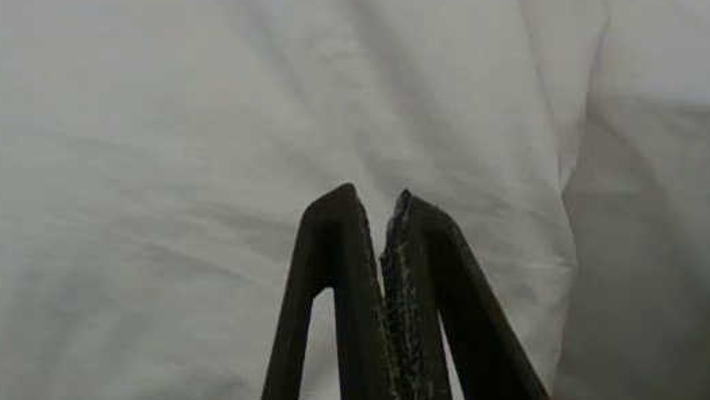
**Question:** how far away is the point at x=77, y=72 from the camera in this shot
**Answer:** 38.5 centimetres, roughly.

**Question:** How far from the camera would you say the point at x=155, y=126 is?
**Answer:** It's 37.8 centimetres away.

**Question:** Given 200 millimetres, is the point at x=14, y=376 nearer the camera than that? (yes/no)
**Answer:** No

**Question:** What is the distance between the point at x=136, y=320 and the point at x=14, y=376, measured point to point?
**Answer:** Just about 5.8 centimetres.

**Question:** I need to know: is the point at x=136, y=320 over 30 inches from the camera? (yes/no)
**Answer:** No

